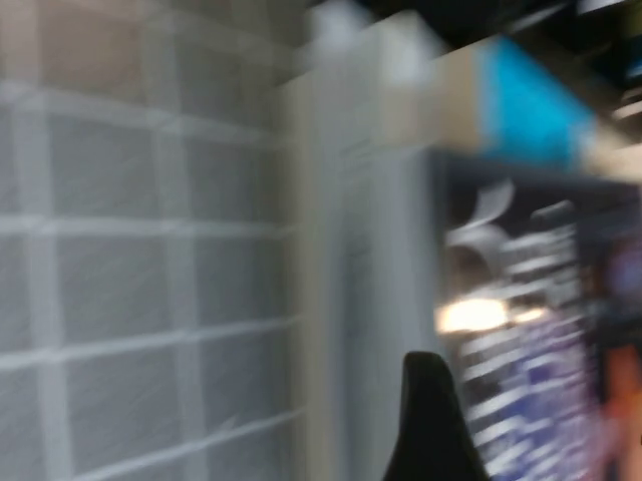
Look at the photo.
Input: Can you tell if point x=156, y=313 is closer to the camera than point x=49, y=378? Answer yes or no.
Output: no
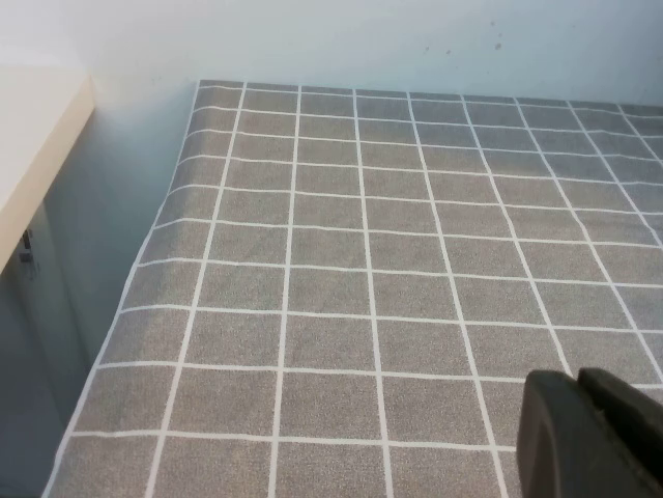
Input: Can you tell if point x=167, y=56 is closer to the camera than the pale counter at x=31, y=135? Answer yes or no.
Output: no
